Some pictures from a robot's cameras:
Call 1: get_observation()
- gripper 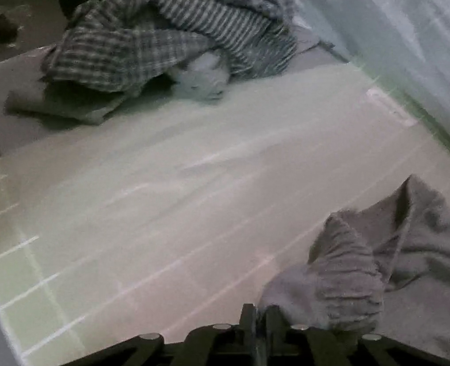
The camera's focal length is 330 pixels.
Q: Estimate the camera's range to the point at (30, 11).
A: 37.3cm
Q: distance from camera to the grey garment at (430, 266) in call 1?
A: 27.6cm
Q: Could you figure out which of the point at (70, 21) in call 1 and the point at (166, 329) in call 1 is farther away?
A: the point at (70, 21) in call 1
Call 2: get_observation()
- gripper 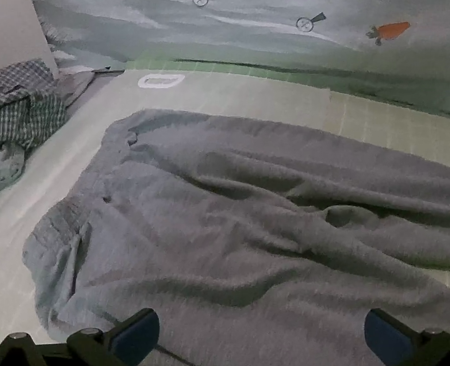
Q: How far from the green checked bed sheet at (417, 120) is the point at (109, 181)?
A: 48.0cm
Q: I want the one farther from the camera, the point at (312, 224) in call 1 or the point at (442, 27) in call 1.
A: the point at (442, 27) in call 1
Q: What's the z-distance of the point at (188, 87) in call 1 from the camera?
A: 34.8cm
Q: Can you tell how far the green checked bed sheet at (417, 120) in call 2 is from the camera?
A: 47.3cm
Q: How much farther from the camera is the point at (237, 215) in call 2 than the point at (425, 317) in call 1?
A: 8.8cm
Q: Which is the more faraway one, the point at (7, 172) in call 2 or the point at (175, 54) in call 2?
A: the point at (175, 54) in call 2
